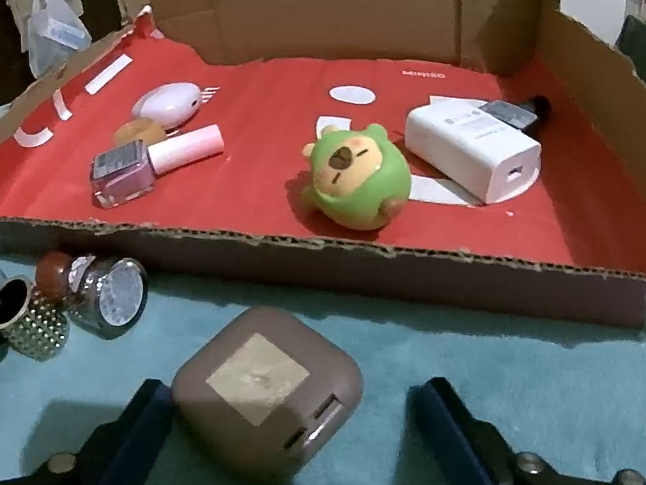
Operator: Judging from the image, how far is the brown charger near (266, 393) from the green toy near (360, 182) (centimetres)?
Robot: 8.3 cm
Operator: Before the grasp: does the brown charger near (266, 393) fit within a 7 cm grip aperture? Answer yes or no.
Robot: yes
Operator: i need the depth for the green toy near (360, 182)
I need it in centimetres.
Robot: 14.1 cm
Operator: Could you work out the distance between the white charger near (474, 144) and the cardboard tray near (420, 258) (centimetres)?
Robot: 9.2 cm
